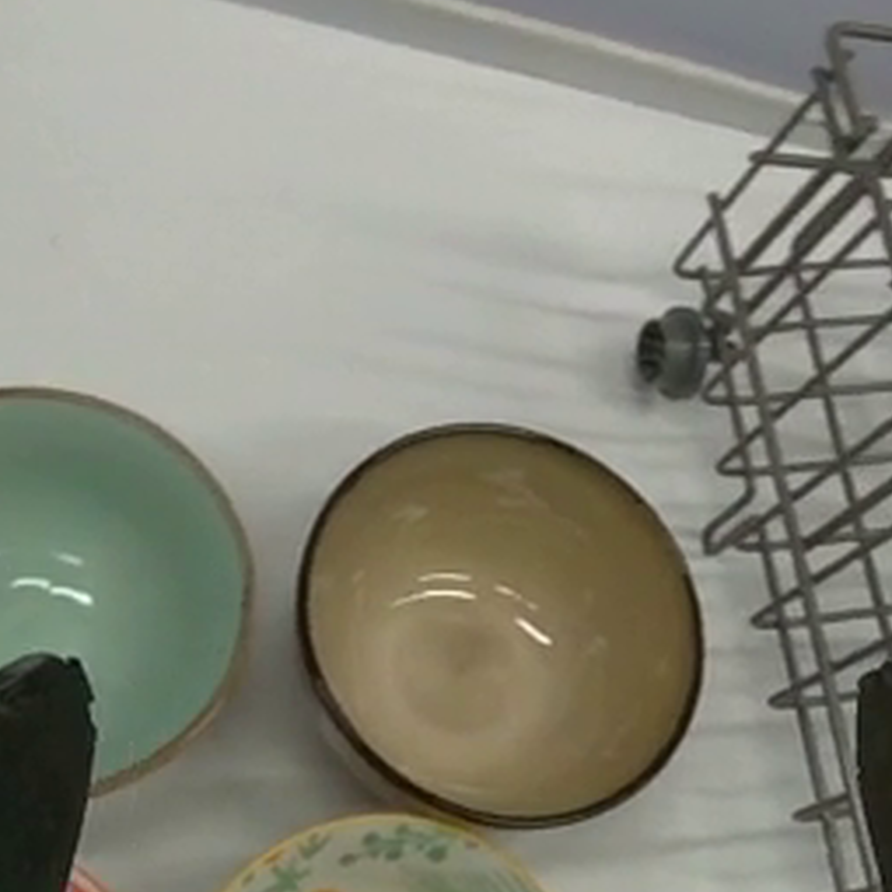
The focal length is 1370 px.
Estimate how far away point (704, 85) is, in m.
0.627
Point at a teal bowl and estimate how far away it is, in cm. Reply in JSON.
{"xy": [5, 526], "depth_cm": 40.5}
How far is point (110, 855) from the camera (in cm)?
40.8
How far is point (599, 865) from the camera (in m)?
0.460
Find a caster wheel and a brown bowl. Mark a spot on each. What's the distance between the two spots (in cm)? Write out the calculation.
Caster wheel: pixel (680, 344), depth ≈ 51.6 cm
Brown bowl: pixel (494, 596), depth ≈ 46.5 cm
Gap across the image ≈ 11.5 cm
Depth gap = 51.6 - 46.5 = 5.1 cm
Total distance = sqrt(gap across the image^2 + depth gap^2) = sqrt(11.5^2 + 5.1^2) = 12.6 cm
